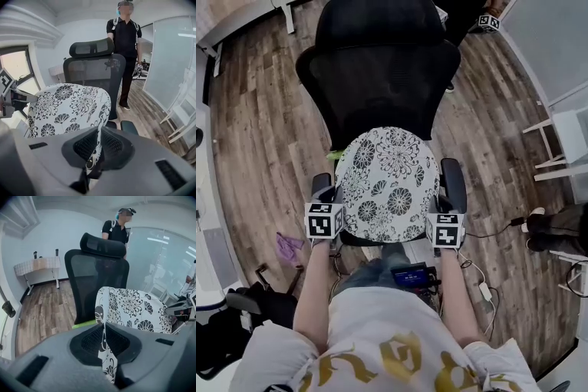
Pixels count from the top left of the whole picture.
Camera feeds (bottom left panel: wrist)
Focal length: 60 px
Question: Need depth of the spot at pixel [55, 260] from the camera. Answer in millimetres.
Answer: Roughly 1131 mm

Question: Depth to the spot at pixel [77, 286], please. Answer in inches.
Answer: Roughly 13.7 in

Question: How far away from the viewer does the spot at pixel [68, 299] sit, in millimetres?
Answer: Roughly 1273 mm

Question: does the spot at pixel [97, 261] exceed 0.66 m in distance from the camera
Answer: No

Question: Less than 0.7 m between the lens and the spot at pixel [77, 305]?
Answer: Yes

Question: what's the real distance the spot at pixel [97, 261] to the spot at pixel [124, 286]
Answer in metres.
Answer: Roughly 0.310 m

